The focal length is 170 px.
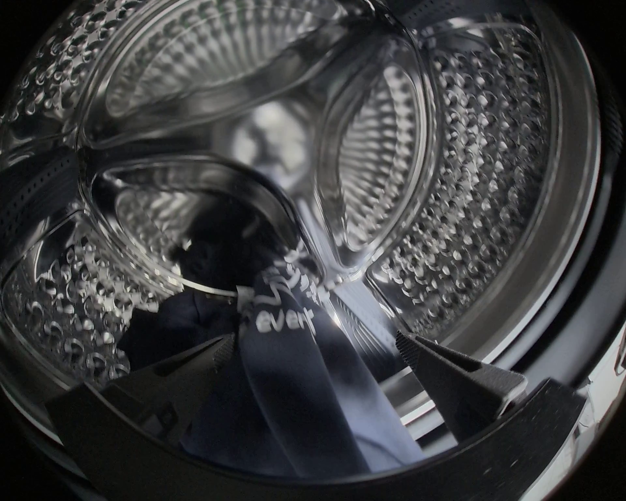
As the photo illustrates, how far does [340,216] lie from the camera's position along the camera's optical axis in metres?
0.245

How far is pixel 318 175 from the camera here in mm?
190

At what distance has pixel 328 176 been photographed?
195mm

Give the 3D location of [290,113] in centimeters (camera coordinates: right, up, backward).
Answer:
(-2.2, 13.4, -13.8)

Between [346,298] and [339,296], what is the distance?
0.46 inches

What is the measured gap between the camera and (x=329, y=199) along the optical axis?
21.8 centimetres

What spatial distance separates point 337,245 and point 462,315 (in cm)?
24.4

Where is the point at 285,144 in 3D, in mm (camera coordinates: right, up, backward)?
(-29, 109, -159)

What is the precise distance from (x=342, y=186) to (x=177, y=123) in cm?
20.3

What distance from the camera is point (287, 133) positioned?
15.2cm

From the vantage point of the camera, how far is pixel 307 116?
14.4cm

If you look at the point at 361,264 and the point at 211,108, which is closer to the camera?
the point at 211,108

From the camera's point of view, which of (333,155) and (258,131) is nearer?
(258,131)

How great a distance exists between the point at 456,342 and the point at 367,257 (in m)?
0.221

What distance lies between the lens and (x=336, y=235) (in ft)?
0.875

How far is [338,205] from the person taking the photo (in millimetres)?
230

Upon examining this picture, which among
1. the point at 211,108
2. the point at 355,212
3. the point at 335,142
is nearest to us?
the point at 211,108
